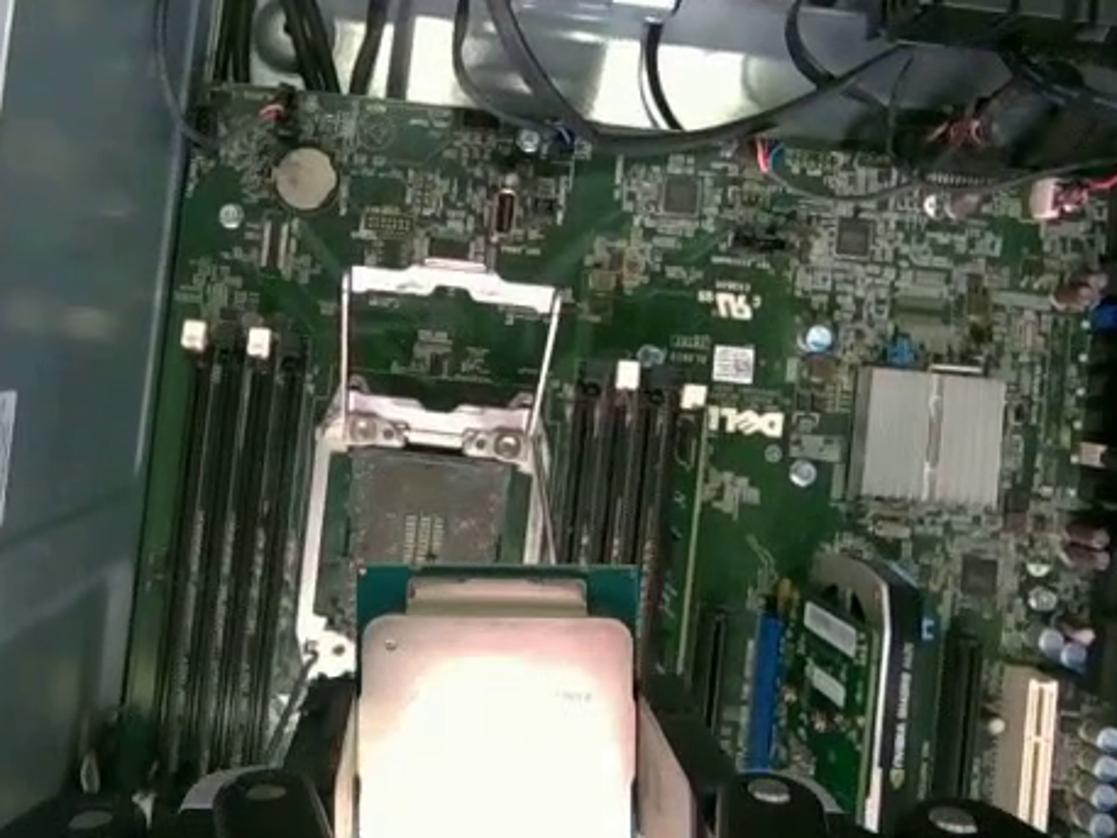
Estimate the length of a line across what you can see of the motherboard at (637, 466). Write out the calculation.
True span ≈ 30.3 cm
Endpoints: (156, 429), (1082, 501)
Apparent span = sqrt((1082 - 156)^2 + (501 - 429)^2) = 929 px
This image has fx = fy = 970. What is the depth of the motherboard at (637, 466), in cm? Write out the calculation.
Distance from the camera = focal length * true span / apparent span = 970 * 30.3 / 929 = 31.6 cm
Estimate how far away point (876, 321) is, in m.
0.32
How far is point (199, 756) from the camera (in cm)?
30.8
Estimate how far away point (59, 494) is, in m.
0.24
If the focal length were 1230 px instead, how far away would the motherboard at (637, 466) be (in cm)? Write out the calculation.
Distance from the camera = focal length * true span / apparent span = 1230 * 30.3 / 929 = 40.1 cm
